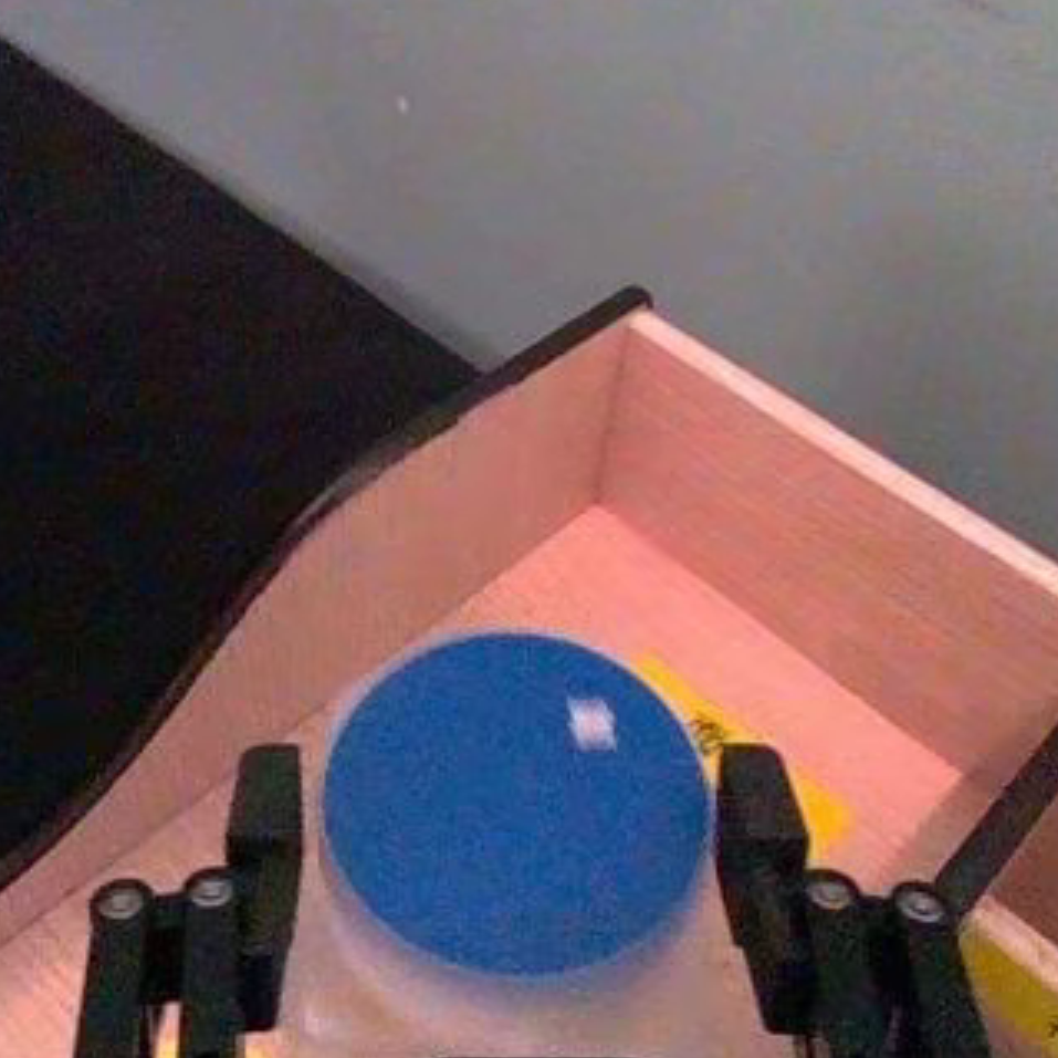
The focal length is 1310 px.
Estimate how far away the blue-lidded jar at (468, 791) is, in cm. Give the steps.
True size ≈ 4.5 cm
Edge pixels: (329, 755), (704, 854)
Apparent size = sqrt((704 - 329)^2 + (854 - 755)^2) = 388 px
Distance = focal length * true size / apparent size = 1310 * 4.5 / 388 = 15.2 cm
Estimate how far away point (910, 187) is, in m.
0.306
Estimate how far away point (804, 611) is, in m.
0.257
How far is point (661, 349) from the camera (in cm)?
25.3
